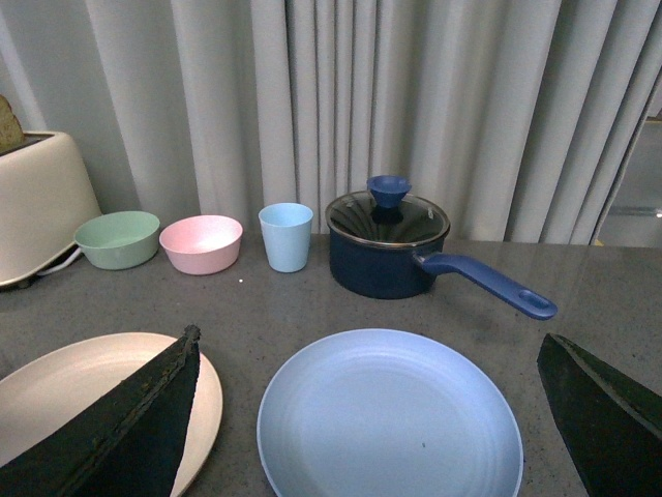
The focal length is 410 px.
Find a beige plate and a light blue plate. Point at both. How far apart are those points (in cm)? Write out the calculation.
Beige plate: at (62, 398), depth ≈ 39.1 cm
Light blue plate: at (388, 419), depth ≈ 38.3 cm
Offset in the image plane ≈ 31.1 cm
Depth offset = 39.1 - 38.3 = 0.8 cm
Straight-line distance = √(offset in the image plane² + depth offset²) = √(31.1² + 0.8²) = 31.1 cm
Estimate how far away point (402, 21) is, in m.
0.542
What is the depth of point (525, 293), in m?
0.394
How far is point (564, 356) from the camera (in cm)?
9.0
